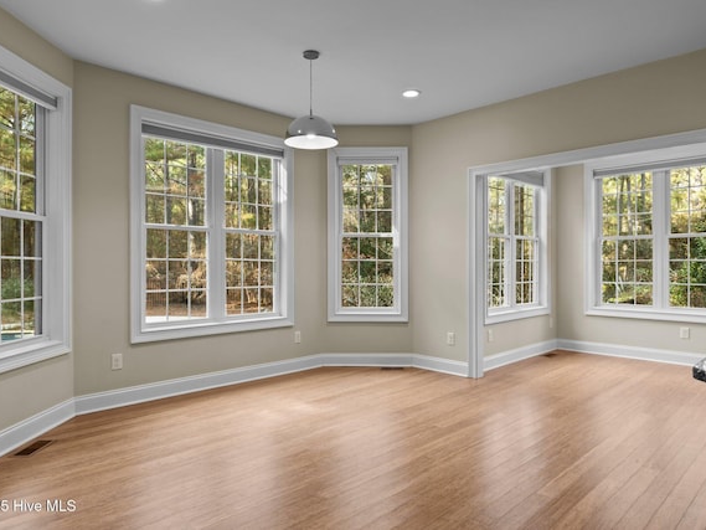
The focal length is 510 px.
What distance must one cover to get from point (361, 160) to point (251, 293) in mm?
1971

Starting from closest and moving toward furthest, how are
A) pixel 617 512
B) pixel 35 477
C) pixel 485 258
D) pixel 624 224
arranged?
pixel 617 512
pixel 35 477
pixel 485 258
pixel 624 224

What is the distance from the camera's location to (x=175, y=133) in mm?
4632

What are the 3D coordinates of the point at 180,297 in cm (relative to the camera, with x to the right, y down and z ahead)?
(-162, 30, 479)

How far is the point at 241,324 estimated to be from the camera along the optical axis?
512 cm

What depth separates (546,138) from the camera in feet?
15.3

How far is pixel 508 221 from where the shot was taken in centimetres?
645

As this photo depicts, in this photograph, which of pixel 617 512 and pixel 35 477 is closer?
pixel 617 512

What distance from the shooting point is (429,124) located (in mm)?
5664

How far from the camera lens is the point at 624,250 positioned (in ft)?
21.7

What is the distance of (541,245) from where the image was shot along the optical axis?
273 inches

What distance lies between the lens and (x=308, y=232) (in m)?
5.69

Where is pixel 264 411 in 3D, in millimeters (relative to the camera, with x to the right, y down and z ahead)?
(-719, 1195, 4143)

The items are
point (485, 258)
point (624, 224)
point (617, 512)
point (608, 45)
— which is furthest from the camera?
point (624, 224)

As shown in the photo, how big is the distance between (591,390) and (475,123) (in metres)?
2.87

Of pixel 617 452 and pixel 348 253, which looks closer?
pixel 617 452

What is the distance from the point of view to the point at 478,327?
5.37m

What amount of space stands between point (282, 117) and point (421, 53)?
208 cm

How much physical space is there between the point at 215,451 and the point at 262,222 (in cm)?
270

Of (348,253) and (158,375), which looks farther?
(348,253)

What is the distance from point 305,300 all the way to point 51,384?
2.61 metres

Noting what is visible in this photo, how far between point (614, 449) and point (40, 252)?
168 inches

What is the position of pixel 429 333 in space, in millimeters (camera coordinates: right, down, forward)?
(872, 772, 5723)
